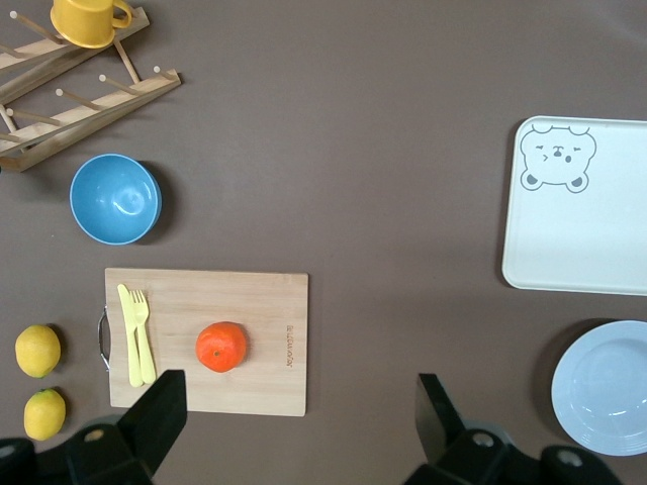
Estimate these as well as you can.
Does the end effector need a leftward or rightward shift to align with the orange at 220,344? left
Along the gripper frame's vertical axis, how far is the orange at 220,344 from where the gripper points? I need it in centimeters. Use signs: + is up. -11.8
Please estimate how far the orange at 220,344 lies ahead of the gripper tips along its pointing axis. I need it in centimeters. 40.7
